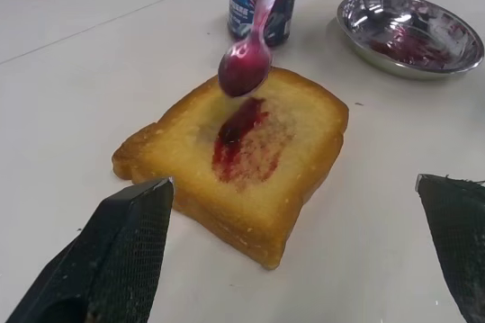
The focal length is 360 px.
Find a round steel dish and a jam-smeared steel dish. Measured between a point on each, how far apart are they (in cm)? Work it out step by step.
Round steel dish: pixel (408, 37), depth ≈ 35.6 cm
Jam-smeared steel dish: pixel (246, 159), depth ≈ 20.8 cm
Gap in the image plane ≈ 19.8 cm
Depth gap = 35.6 - 20.8 = 14.8 cm
Total distance = sqrt(gap in the image plane^2 + depth gap^2) = sqrt(19.8^2 + 14.8^2) = 24.7 cm
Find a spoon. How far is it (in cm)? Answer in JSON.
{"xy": [245, 65], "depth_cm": 20.1}
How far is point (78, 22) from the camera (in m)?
0.313
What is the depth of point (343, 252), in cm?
19.9
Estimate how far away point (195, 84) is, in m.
0.279
